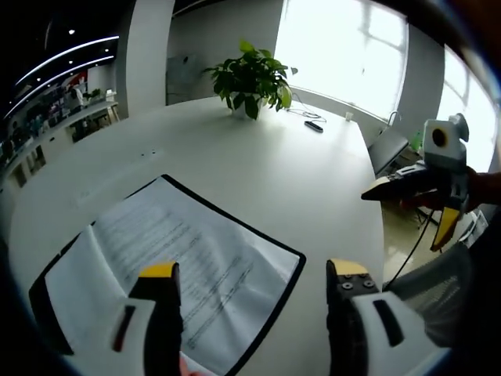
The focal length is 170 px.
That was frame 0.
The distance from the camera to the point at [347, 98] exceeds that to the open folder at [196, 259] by 148cm.
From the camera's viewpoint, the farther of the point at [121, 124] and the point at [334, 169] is the point at [121, 124].
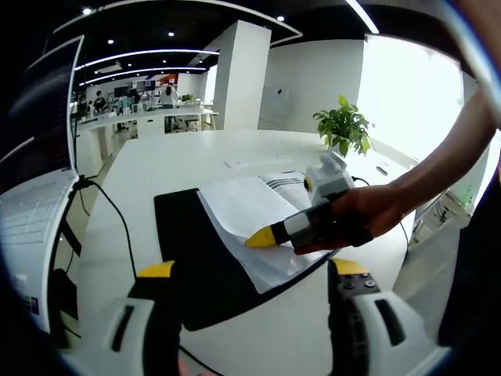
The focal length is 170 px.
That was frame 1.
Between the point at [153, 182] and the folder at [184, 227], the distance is 22cm.
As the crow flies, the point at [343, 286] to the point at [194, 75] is 763cm.
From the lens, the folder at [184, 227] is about 30cm away.
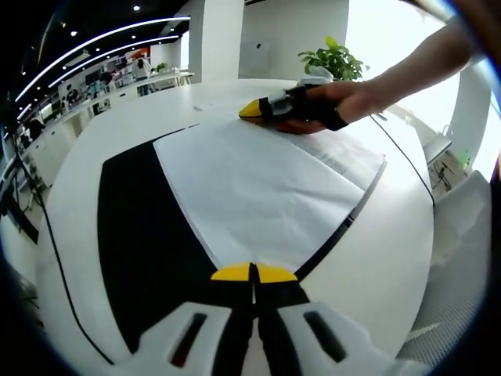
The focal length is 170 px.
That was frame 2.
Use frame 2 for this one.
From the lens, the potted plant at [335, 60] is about 59cm away.
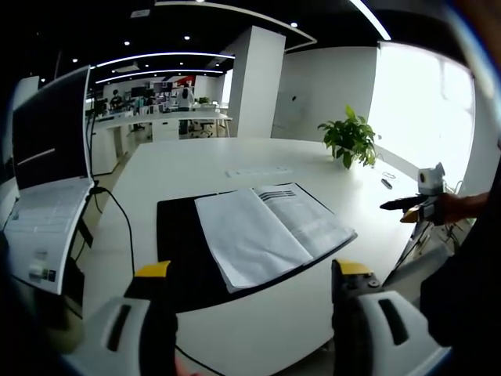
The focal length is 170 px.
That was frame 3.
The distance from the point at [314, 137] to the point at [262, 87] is 137cm.
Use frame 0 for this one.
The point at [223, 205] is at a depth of 28cm.
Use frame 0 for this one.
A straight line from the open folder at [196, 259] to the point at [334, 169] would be 42cm long.
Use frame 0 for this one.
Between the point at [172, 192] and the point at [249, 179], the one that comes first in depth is the point at [172, 192].
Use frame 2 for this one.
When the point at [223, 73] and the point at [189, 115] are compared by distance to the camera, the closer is the point at [189, 115].
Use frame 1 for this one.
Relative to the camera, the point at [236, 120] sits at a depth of 288cm.
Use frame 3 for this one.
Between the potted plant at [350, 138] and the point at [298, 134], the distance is 269cm.
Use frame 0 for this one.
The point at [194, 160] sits 38cm from the camera.
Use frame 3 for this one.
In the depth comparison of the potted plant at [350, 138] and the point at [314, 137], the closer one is the potted plant at [350, 138].
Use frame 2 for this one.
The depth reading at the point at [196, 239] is 14cm.
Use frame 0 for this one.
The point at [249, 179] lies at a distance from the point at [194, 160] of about 15cm.
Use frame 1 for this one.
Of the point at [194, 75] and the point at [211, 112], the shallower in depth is the point at [211, 112].
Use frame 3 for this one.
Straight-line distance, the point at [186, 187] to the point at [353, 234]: 53cm.
